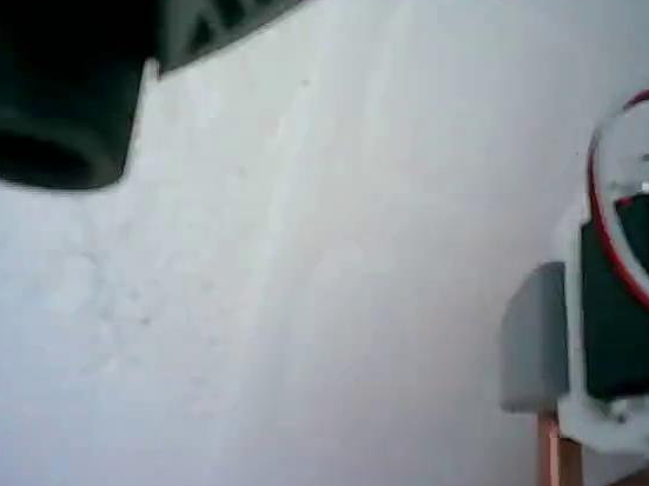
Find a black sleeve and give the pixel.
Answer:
(38,102)

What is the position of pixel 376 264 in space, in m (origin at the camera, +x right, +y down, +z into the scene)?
(0.029, 0.012, 0.303)

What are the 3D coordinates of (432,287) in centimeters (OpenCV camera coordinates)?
(6.1, 2.5, 30.5)

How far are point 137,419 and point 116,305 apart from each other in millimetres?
62

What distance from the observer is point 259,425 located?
294mm

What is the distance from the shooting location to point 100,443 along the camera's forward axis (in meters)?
0.286

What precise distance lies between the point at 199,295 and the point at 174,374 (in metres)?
0.044

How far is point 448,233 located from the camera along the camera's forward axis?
12.10 inches

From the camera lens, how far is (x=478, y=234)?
12.16 inches

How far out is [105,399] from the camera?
11.30 inches

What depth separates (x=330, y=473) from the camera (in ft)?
0.972

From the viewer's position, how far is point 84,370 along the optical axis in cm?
28.7

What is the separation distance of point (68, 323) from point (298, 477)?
149 millimetres

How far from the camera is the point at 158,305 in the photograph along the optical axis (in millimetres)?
291

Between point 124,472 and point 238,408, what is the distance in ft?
0.222
